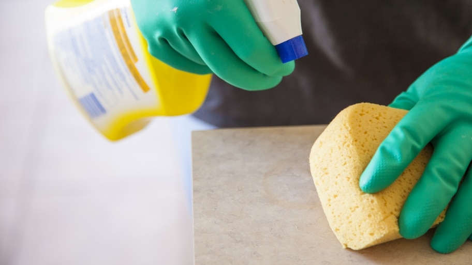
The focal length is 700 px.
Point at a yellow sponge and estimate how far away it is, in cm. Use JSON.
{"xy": [348, 169], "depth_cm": 49.7}
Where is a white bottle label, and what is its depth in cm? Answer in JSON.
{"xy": [104, 65], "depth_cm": 56.8}
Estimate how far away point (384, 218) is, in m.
0.481
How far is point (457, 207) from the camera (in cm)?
49.2
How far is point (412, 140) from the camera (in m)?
0.489
